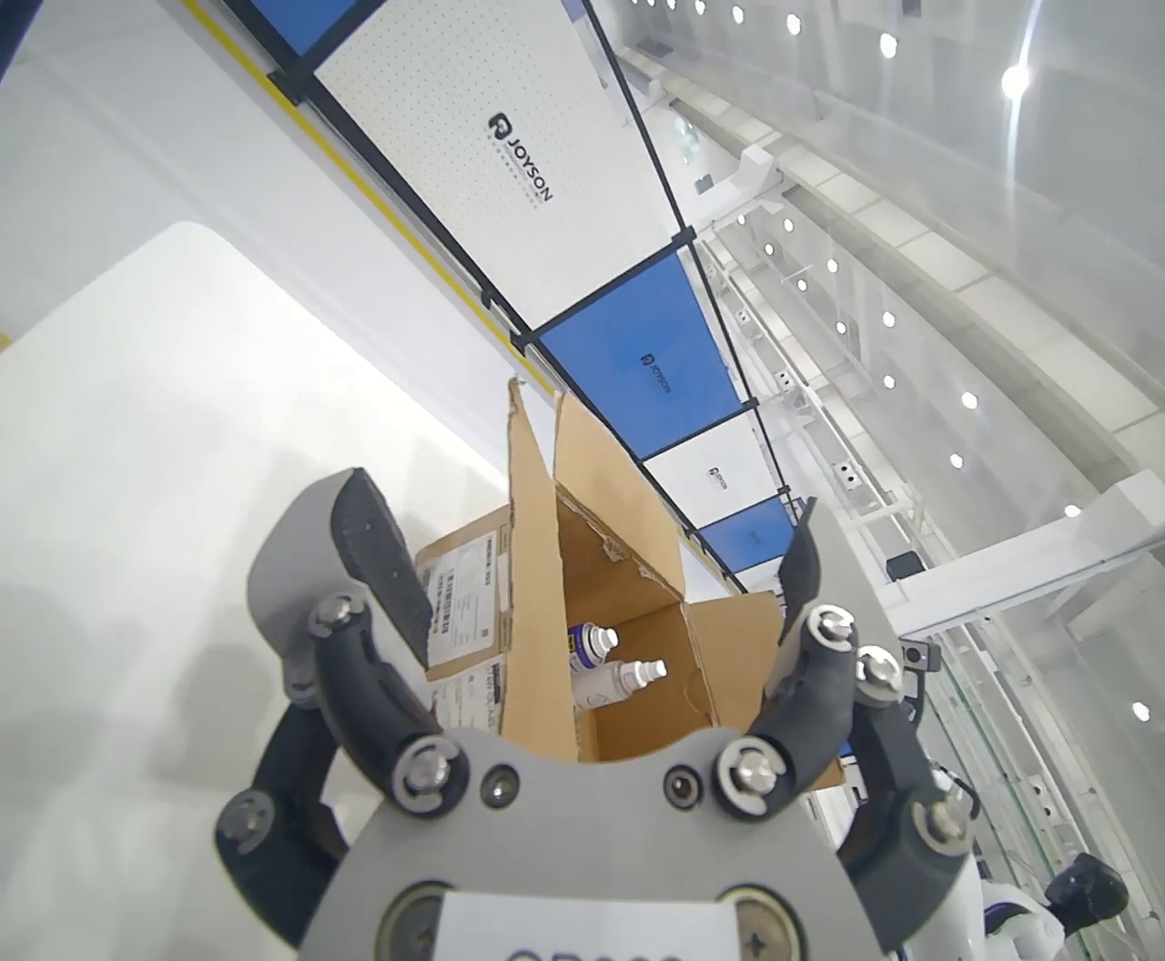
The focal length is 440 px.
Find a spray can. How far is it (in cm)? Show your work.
Position in the image: (588, 642)
Endpoints: (592, 622), (594, 667)
Span in the image = sqrt((594 - 592)**2 + (667 - 622)**2) = 45 px
Physical span ~ 4.2 cm
Depth = focal length * physical span / span in the image = 440 * 4.2 / 45 = 41.1 cm
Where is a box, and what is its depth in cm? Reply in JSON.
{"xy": [584, 541], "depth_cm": 43.6}
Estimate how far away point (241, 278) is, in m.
0.362
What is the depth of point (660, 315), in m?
2.638
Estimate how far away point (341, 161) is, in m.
1.726
